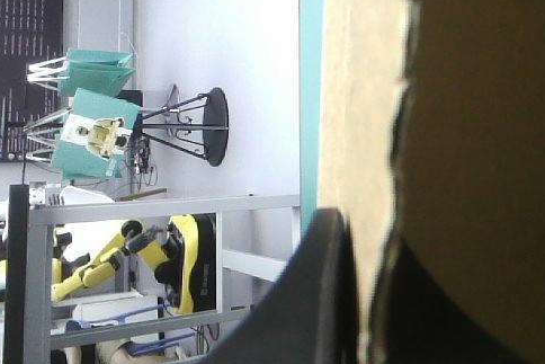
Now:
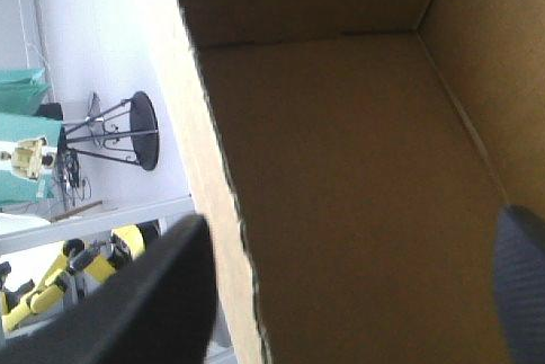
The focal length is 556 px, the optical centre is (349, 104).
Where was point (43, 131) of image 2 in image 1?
[122, 112]
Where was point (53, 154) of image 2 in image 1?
[127, 137]
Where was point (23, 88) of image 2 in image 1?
[108, 69]
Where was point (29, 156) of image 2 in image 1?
[105, 134]
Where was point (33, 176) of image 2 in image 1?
[105, 154]
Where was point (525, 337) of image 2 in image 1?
on the gripper
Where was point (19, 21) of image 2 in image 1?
[117, 8]
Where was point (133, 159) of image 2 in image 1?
[201, 153]
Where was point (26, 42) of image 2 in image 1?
[120, 28]
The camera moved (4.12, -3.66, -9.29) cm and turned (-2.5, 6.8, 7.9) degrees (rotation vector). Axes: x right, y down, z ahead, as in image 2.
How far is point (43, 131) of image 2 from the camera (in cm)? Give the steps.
Match in image 1: (122, 112)
Lens distortion: small
With the camera's turn undone = (122, 112) rotated by (2.5, -6.8, -7.9) degrees = (43, 125)
Parallax in y = 125 - 131 = -6 px, too small to triangulate
Estimated depth ≈ 337.8 cm
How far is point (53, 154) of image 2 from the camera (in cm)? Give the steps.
Match in image 1: (127, 137)
Lens distortion: small
With the camera's turn undone = (127, 137) rotated by (2.5, -6.8, -7.9) degrees = (53, 150)
Parallax in y = 150 - 154 = -4 px, too small to triangulate
Estimated depth ≈ 340.1 cm
